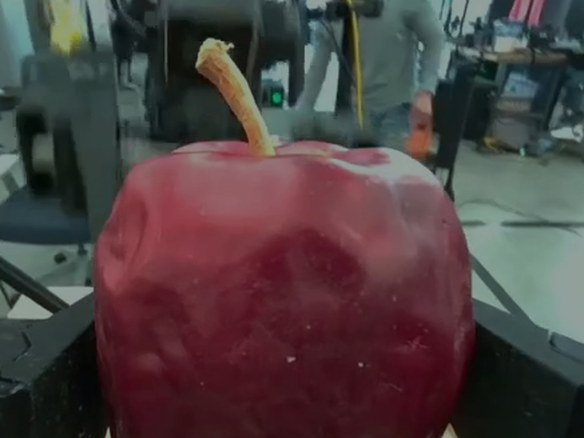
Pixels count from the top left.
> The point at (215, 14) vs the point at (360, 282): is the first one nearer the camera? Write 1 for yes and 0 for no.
0
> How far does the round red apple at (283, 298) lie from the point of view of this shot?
Roughly 0.068 meters.
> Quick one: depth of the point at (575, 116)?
4.206 meters.
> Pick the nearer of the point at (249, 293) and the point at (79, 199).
The point at (249, 293).
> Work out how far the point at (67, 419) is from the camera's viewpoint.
That's 0.066 meters.
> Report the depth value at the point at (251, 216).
Approximately 0.067 meters.
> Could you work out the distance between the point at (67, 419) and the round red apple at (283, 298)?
Around 0.041 meters.
